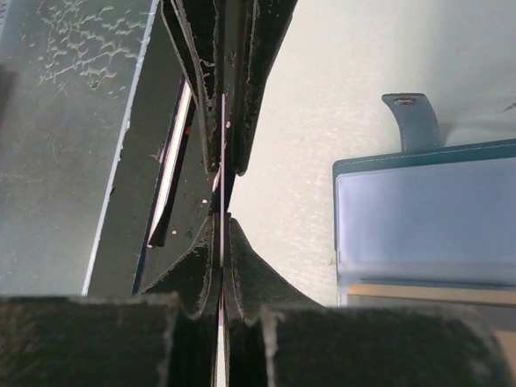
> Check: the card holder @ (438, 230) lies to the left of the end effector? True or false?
false
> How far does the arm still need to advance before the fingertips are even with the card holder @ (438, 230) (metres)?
About 0.03 metres, forward only.
